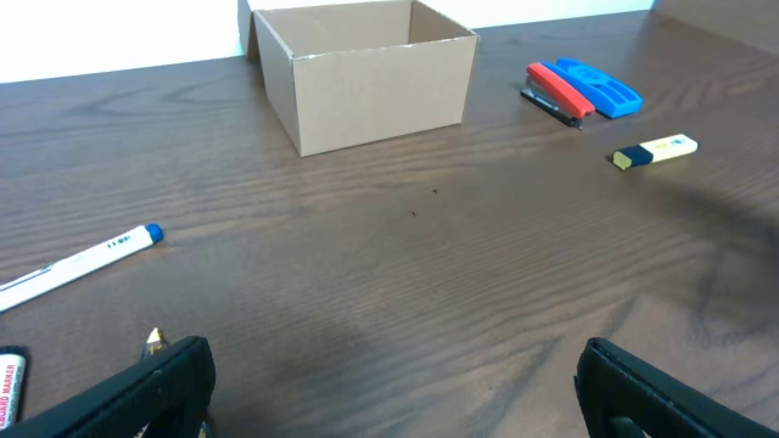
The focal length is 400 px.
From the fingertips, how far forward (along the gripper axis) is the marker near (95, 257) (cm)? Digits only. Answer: 16.1
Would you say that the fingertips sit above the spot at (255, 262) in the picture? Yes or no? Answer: No.
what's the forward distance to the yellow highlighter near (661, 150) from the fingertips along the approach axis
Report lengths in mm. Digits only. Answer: 336
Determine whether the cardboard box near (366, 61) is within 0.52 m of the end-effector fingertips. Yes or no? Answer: Yes.
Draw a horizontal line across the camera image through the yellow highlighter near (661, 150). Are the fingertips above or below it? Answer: Below.
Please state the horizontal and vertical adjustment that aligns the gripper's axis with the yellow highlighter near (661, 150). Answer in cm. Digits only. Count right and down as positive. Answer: +28.6, +4.4
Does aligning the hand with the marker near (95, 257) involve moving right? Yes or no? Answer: No.
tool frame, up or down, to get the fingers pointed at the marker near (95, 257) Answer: down
